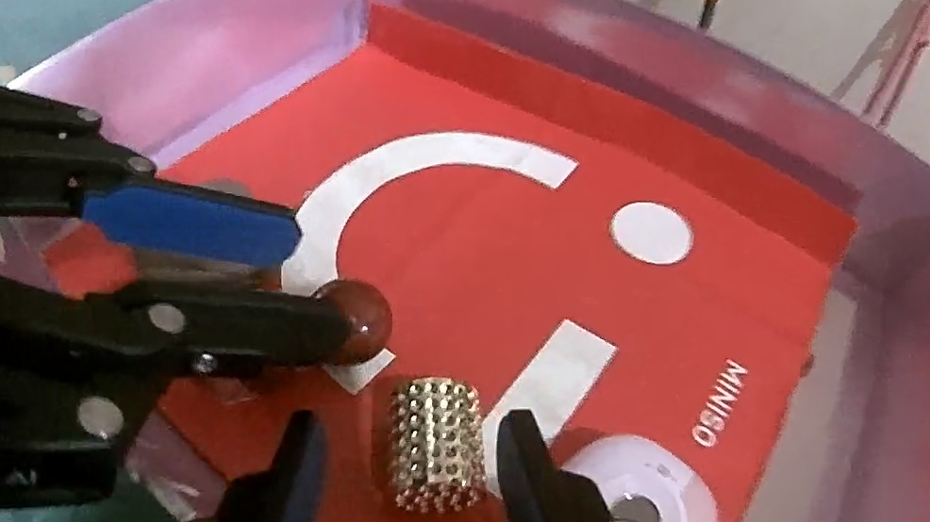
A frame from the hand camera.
Query: From the image, estimate how long the studded gold cylinder really is.
Options: 3.4 centimetres | 13.3 centimetres | 1.7 centimetres | 6.7 centimetres
Result: 3.4 centimetres
Query: How far is the studded gold cylinder from me, looking through this camera?
Options: 6.5 centimetres | 13.5 centimetres
Result: 13.5 centimetres
Query: Can you tell whether the studded gold cylinder is broader than 5 centimetres?
Options: Yes | No
Result: No
Query: How far does the camera sit from the white case?
Options: 12.7 centimetres | 6.0 centimetres
Result: 12.7 centimetres
